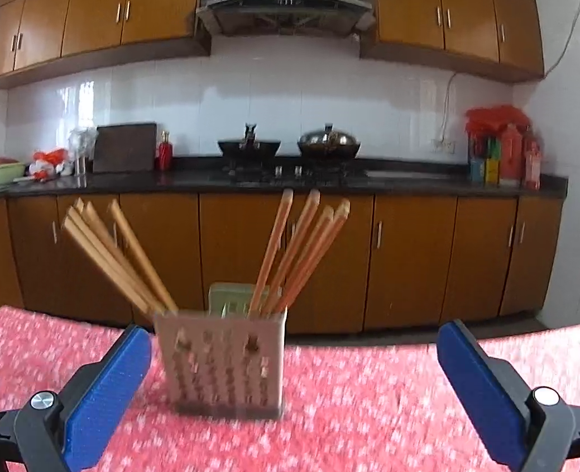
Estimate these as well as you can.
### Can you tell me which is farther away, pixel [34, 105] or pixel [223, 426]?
Pixel [34, 105]

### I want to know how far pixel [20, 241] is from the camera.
1.48 m

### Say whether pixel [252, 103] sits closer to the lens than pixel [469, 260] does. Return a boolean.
False

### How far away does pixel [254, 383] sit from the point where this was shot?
0.34 m

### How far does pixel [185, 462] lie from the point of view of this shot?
0.28 m

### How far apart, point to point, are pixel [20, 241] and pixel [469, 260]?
2.39 m

